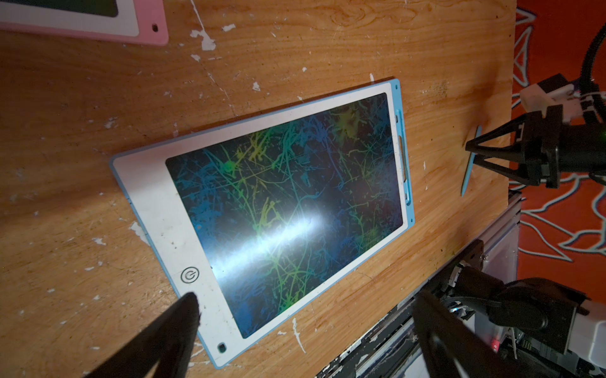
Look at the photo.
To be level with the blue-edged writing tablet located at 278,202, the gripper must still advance 110 mm.
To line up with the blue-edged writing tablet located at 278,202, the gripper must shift left.
